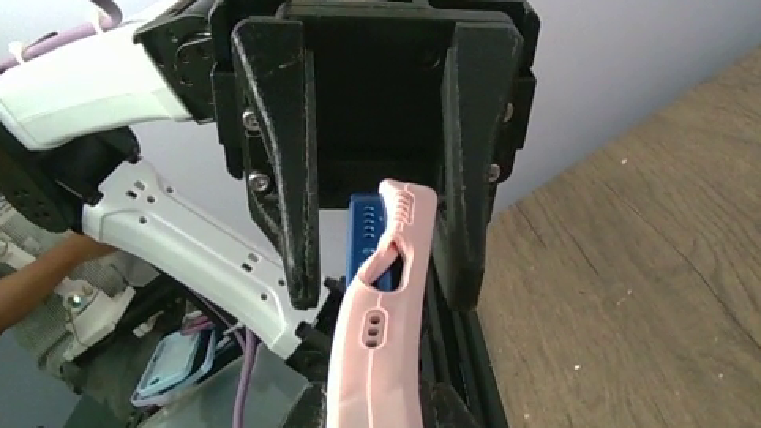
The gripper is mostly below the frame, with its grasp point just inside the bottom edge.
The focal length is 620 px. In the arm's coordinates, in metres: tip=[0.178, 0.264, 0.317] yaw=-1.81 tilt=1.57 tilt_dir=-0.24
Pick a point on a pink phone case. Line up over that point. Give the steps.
Pink phone case: at (373, 390)
Spot straight below the gripper: below the image
Gap right in the image: about 0.009 m
Gap up in the image: about -0.013 m (measured in the arm's xy plane; from this camera angle, the point appears above the landing spot)
Image right, in the arm's axes = (cos(yaw), sin(yaw)) = (cos(-1.81), sin(-1.81)) = (-0.237, -0.972)
Image up, in the arm's axes = (-sin(yaw), cos(yaw)) = (0.972, -0.237)
Move = gap right * image right + gap up * image up = 0.009 * (-0.237, -0.972) + (-0.013) * (0.972, -0.237) = (-0.015, -0.006) m
Goal = tip + move = (0.178, 0.264) + (-0.015, -0.006) = (0.163, 0.258) m
Distance to move = sqrt((-0.015)^2 + (-0.006)^2) = 0.016 m
Already lined up (within 0.02 m)? 0.016 < 0.02, so yes
